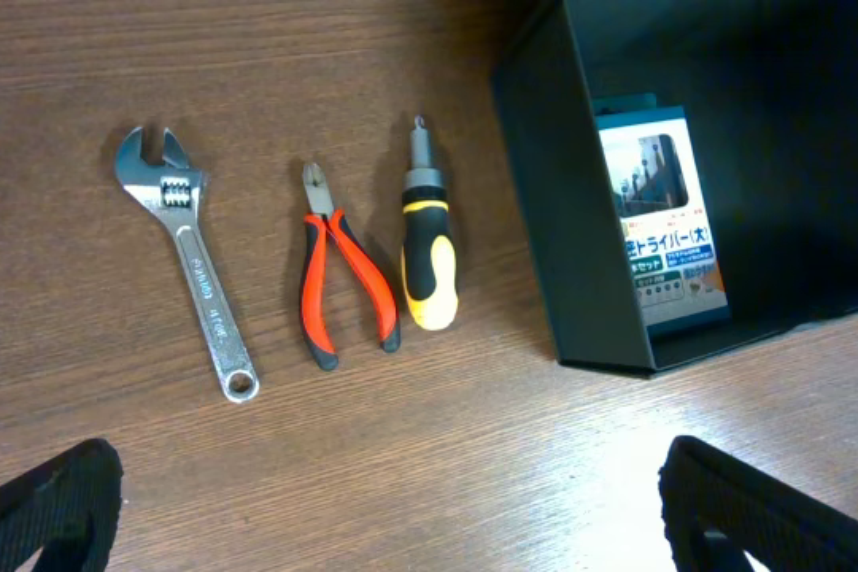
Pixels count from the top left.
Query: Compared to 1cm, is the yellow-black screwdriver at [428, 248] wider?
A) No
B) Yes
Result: B
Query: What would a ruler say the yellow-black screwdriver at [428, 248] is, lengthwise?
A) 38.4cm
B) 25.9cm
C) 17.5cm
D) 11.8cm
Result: D
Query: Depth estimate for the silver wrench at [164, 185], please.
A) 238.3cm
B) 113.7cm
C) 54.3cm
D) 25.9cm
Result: D
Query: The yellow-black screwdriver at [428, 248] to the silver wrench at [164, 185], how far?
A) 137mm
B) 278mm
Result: A
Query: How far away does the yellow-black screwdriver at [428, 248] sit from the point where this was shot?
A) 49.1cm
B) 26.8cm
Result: B
